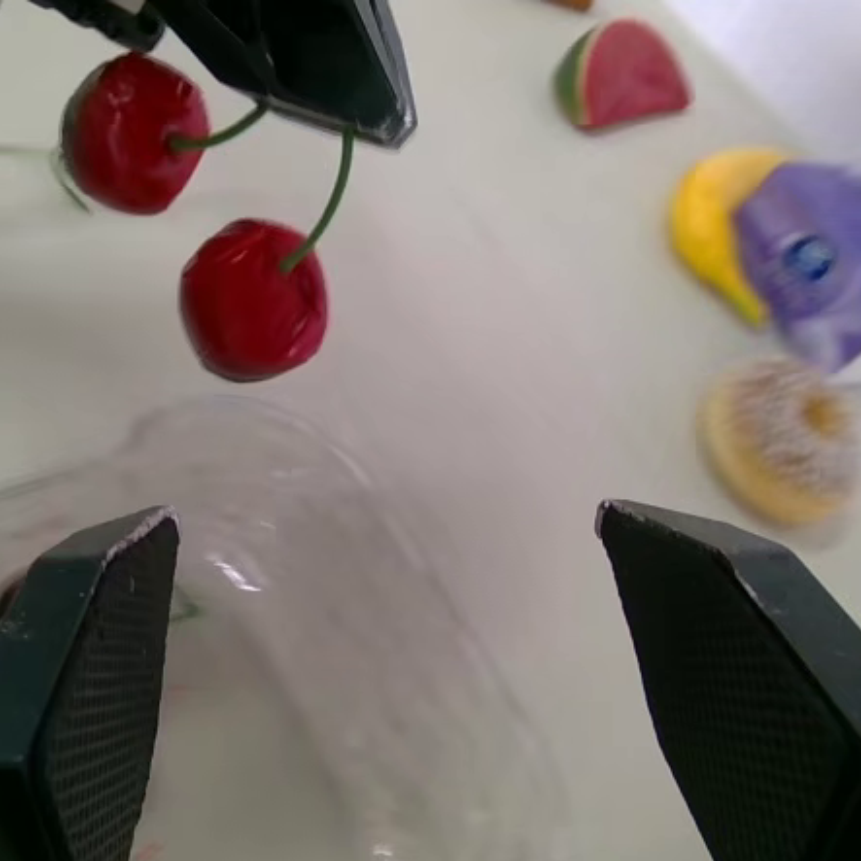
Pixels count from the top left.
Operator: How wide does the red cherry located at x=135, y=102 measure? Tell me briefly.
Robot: In reality, the red cherry located at x=135, y=102 is 27 millimetres wide.
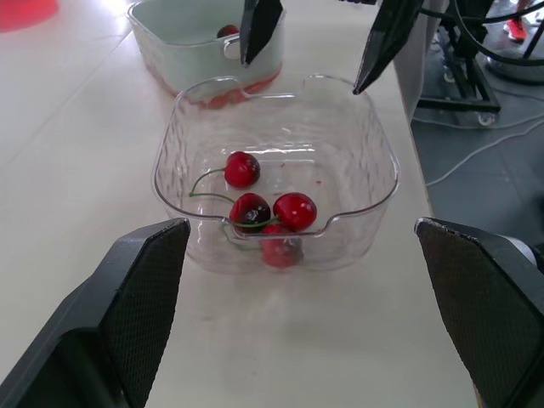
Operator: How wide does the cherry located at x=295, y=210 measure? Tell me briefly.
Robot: In reality, the cherry located at x=295, y=210 is 30 millimetres wide.
